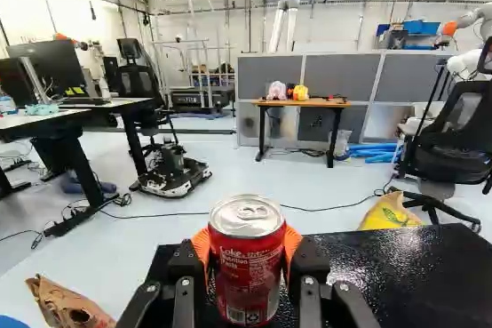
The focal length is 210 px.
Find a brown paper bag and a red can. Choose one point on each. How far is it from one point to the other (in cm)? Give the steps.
Brown paper bag: pixel (83, 327), depth ≈ 69.7 cm
Red can: pixel (248, 226), depth ≈ 14.7 cm
Difference across the image ≈ 68.8 cm
Depth difference = 69.7 - 14.7 = 55.0 cm
Straight-line distance = √(difference across the image² + depth difference²) = √(68.8² + 55.0²) = 88.1 cm
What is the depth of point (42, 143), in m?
2.299
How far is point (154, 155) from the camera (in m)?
2.674
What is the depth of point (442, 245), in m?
0.295
